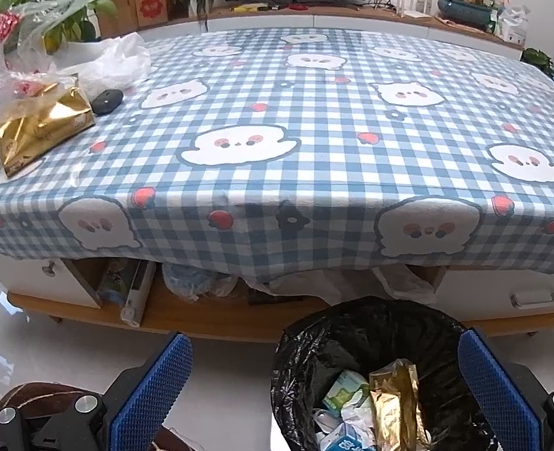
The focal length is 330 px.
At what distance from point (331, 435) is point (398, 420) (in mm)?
115

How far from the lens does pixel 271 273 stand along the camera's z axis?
1.124 ft

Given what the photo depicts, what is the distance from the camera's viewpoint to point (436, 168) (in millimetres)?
301

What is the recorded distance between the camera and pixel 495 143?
336 mm

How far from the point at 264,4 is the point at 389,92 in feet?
4.638

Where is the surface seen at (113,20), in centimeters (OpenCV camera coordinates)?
(-90.1, -107.3, 135.5)

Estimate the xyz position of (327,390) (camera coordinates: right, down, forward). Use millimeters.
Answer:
(83, 289, 530)

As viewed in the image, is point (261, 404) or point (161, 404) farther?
point (261, 404)

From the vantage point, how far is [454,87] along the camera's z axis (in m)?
0.449

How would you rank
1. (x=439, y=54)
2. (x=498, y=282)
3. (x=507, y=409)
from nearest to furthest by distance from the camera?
(x=507, y=409)
(x=498, y=282)
(x=439, y=54)

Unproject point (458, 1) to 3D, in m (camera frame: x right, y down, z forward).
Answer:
(0.870, -1.176, 1.229)

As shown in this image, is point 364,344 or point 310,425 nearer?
point 310,425

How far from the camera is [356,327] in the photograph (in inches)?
16.84

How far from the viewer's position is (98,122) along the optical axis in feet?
1.380

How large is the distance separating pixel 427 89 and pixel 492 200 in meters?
0.250

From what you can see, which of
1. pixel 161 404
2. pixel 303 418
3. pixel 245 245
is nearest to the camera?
pixel 161 404

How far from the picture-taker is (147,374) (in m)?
0.083

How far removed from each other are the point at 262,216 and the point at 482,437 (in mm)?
369

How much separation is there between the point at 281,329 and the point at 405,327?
0.197 metres

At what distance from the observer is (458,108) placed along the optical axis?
0.397m

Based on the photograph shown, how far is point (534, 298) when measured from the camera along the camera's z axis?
1.373 ft

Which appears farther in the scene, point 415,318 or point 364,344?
point 364,344

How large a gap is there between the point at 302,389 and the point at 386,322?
0.492ft
